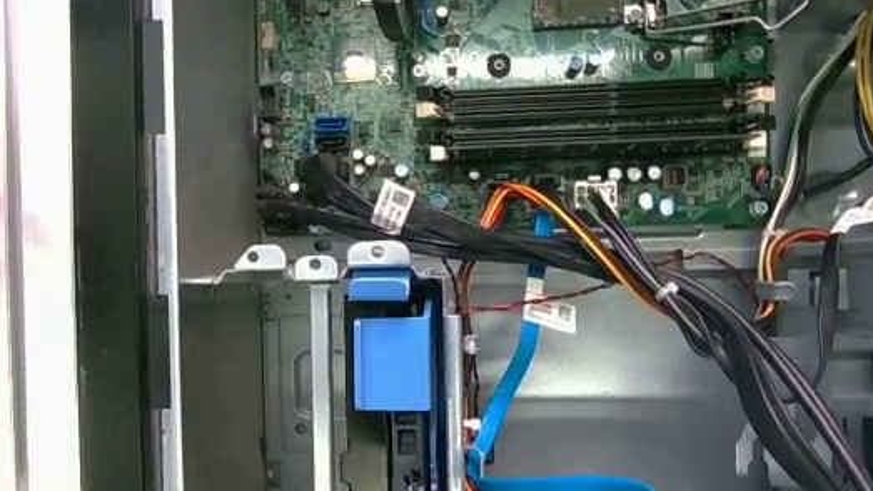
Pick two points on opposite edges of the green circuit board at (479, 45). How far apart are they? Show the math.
Physical span ≈ 24.4 cm
Edges: (259, 45), (768, 45)
Apparent span = 768 - 259 = 509 px
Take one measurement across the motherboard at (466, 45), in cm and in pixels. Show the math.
Physical span ≈ 24.4 cm
Edges: (259, 45), (768, 45)
Apparent span = 768 - 259 = 509 px
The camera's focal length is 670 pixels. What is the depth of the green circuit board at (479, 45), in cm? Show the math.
Distance = focal length * physical span / apparent span = 670 * 24.4 / 509 = 32.1 cm
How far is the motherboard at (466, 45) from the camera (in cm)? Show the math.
Distance = focal length * physical span / apparent span = 670 * 24.4 / 509 = 32.1 cm
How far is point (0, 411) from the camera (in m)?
0.38
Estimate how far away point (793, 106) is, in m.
0.31
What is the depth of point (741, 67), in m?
0.31
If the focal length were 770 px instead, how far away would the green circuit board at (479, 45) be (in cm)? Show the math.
Distance = focal length * physical span / apparent span = 770 * 24.4 / 509 = 36.9 cm
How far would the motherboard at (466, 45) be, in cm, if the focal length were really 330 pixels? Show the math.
Distance = focal length * physical span / apparent span = 330 * 24.4 / 509 = 15.8 cm
